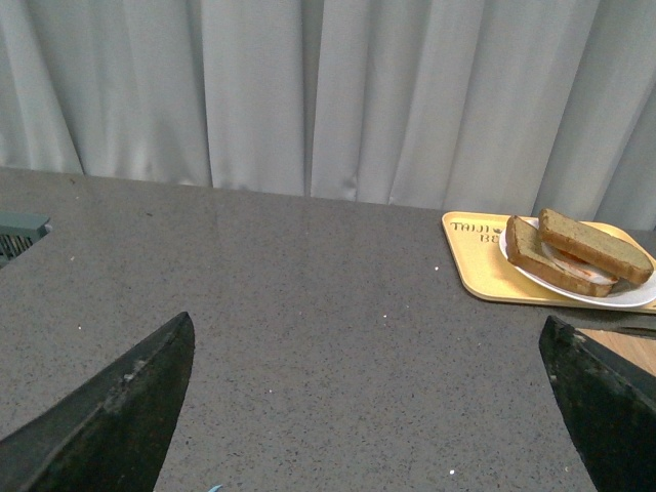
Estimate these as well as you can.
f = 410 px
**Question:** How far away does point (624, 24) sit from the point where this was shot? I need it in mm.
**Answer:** It's about 563 mm away.

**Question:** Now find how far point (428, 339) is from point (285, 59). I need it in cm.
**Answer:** Best guess: 46.2 cm.

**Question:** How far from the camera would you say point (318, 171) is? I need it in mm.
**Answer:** 717 mm, roughly.

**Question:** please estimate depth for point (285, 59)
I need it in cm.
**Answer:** It's 62.5 cm away.

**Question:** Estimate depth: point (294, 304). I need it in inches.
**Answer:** About 19.6 in.

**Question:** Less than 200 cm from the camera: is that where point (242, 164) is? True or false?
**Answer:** true

